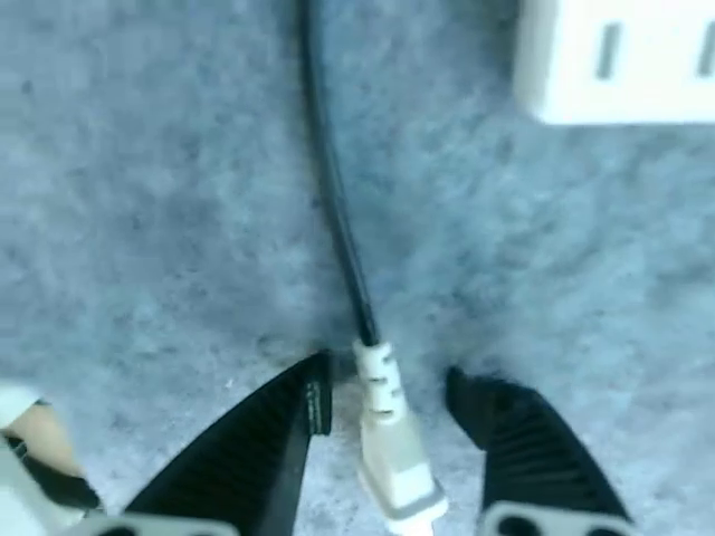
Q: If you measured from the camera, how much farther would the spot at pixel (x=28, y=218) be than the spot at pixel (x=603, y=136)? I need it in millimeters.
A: 26
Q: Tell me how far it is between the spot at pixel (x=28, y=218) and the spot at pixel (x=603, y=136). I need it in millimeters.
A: 118
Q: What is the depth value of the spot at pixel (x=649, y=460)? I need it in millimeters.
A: 116
